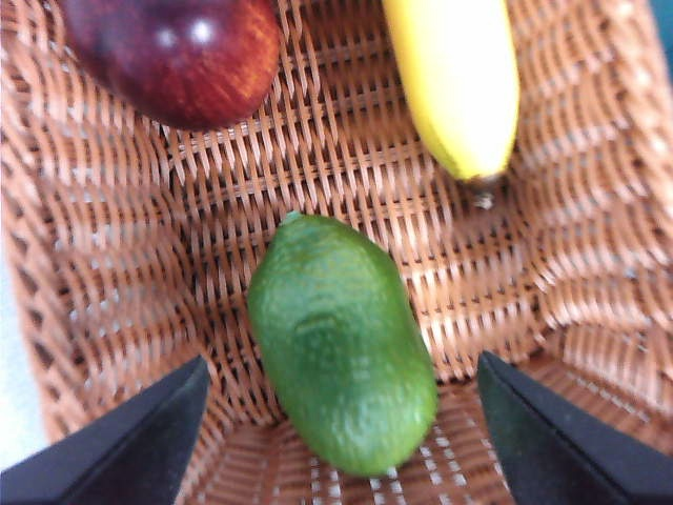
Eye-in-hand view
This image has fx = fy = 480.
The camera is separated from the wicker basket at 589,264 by 163 mm.
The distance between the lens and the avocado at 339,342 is 139 mm.
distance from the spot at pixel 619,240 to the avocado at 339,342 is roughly 93 mm
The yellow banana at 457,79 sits 153 mm from the camera.
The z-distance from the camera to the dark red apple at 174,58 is 141 mm.
